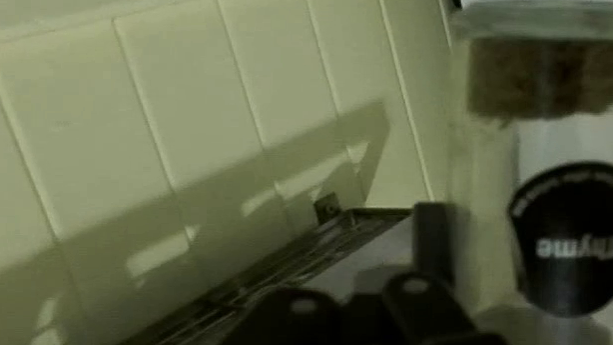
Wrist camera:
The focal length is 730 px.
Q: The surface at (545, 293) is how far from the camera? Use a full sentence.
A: The camera sees the surface at (545, 293) at a depth of 13.9 cm.
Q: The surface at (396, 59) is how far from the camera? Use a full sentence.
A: The camera sees the surface at (396, 59) at a depth of 65.2 cm.
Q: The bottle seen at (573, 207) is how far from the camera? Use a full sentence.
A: The camera sees the bottle seen at (573, 207) at a depth of 13.3 cm.
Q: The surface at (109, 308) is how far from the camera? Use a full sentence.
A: The camera sees the surface at (109, 308) at a depth of 48.4 cm.
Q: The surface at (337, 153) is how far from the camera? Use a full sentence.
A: The camera sees the surface at (337, 153) at a depth of 61.0 cm.
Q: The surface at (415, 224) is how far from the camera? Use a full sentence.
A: The camera sees the surface at (415, 224) at a depth of 15.0 cm.
